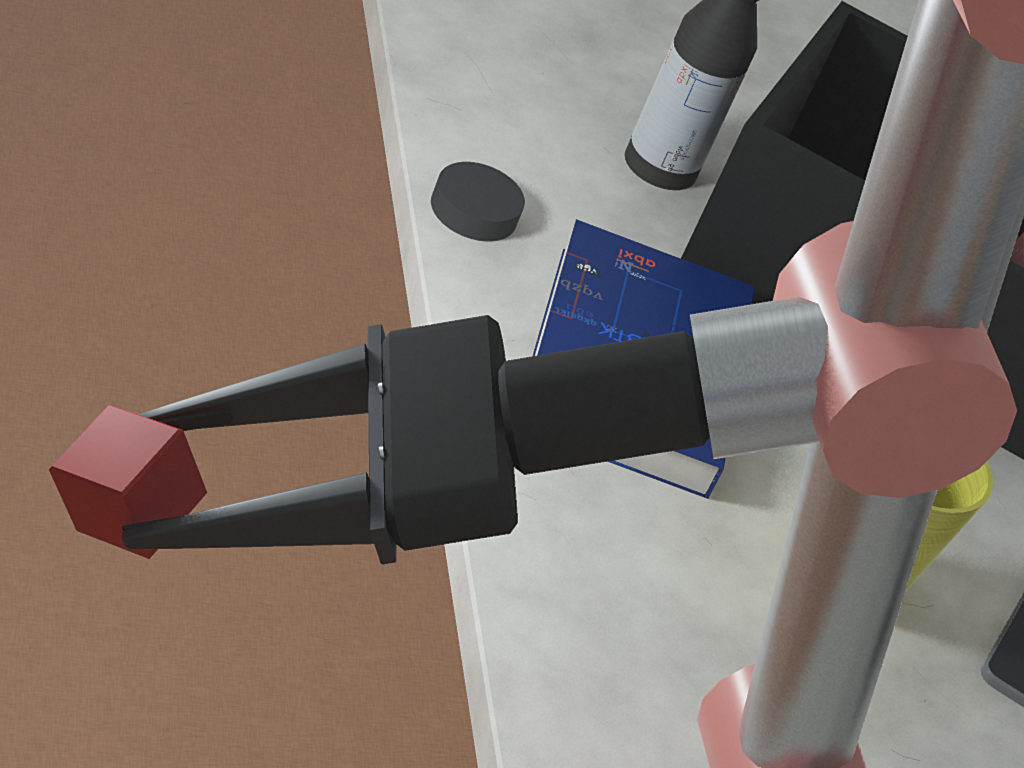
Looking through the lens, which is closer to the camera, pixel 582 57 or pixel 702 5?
pixel 702 5

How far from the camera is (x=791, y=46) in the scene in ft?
5.750

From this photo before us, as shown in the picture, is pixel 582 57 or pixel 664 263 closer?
pixel 664 263

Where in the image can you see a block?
(126, 476)

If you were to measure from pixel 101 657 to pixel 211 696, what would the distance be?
0.320 feet

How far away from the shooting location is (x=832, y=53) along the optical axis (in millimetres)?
1592

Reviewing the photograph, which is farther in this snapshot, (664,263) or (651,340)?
(664,263)

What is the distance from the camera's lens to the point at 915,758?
4.100ft

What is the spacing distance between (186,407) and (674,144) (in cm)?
72.1

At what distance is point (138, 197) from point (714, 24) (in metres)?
1.019

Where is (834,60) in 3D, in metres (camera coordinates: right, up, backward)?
(0.225, 0.225, -1.595)

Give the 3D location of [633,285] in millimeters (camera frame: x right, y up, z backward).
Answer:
(76, 62, -1431)

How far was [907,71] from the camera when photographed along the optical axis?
2.519 ft

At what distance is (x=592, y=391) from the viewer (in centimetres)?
82.8

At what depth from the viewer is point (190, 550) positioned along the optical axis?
2.038 m

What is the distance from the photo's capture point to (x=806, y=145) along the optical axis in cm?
163.9

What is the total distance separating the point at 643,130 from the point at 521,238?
0.448 feet

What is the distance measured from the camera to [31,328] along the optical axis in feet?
7.142
